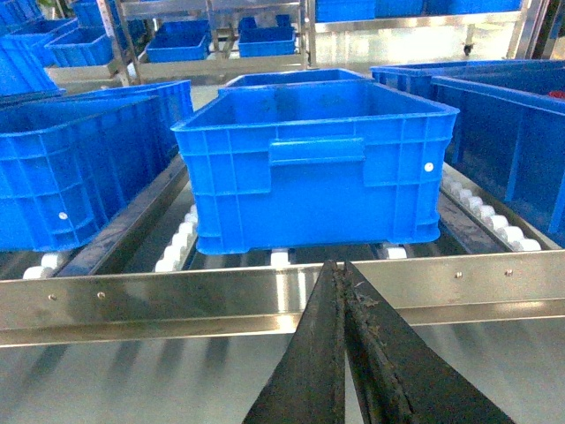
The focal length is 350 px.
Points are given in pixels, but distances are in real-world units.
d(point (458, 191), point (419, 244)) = 22.5 cm
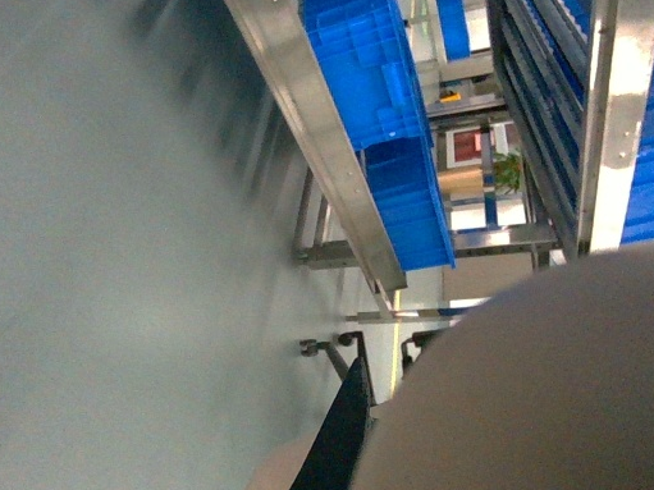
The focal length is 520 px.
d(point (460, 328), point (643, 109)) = 100.3 cm
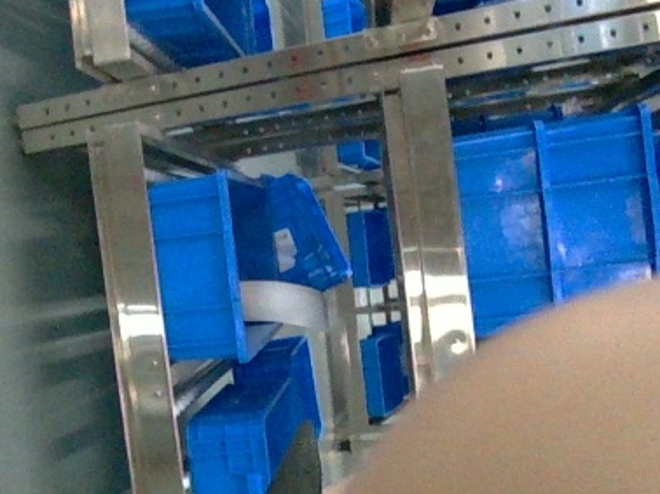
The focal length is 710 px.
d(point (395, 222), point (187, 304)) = 40.4 cm
